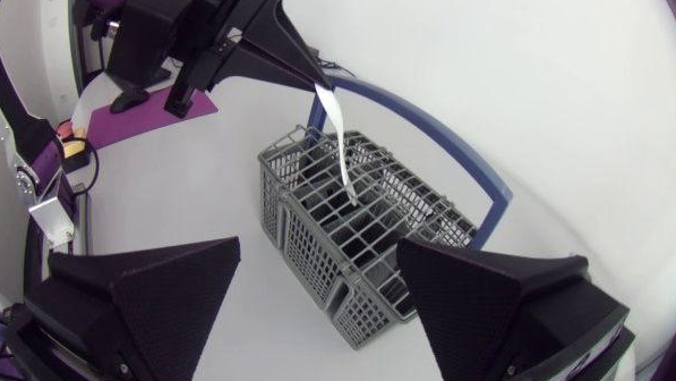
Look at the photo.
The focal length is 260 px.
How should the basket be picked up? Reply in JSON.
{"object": "basket", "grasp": "by the raised handle", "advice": "lift slowly and keep it level"}
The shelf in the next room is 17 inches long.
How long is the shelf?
The shelf is 17 inches long.
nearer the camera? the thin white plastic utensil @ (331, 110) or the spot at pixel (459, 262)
The spot at pixel (459, 262).
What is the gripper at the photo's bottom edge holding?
Nothing; its fingers are open.
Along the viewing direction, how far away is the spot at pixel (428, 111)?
Around 767mm.
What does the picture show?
A robot arm holds a thin white utensil over a grey cutlery basket with a blue handle on a white table, with another gripper's dark fingers in the foreground.
